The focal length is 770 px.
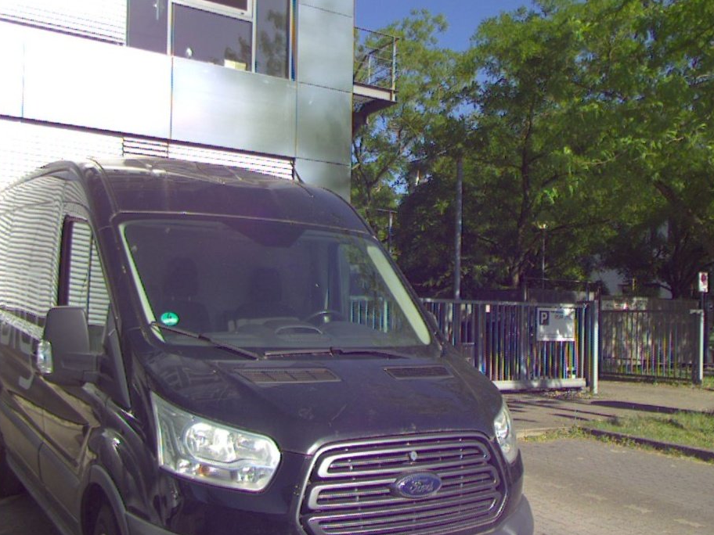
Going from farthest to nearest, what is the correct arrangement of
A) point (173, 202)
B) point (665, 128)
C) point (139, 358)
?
point (665, 128) > point (173, 202) > point (139, 358)

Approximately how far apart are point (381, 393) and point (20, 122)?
7581 mm

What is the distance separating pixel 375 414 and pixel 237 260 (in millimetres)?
2294

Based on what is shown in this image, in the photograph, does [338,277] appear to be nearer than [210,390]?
No

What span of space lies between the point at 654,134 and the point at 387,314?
6331mm

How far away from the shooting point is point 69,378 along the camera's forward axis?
11.3 feet

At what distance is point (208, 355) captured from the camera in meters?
3.16

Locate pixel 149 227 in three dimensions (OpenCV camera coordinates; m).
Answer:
(-1.27, -0.23, 4.65)

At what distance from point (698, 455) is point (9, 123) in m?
8.71

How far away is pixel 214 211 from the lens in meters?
4.19

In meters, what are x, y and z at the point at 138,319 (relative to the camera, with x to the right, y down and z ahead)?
(-0.99, 0.23, 3.43)

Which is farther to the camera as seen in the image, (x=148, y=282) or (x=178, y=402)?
(x=148, y=282)

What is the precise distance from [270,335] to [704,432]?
7.71 meters

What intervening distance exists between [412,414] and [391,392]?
0.27 m

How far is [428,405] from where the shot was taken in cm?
317

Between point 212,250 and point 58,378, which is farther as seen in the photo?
point 212,250

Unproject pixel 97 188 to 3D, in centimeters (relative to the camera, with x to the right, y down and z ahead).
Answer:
(-136, -40, 399)

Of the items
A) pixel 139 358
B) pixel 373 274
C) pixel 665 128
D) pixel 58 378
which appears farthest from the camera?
pixel 665 128

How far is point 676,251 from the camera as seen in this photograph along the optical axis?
31.6 metres

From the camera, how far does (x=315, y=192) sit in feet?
16.1

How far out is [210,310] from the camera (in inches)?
197

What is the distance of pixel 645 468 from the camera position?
25.4ft

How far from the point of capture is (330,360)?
3.43 m
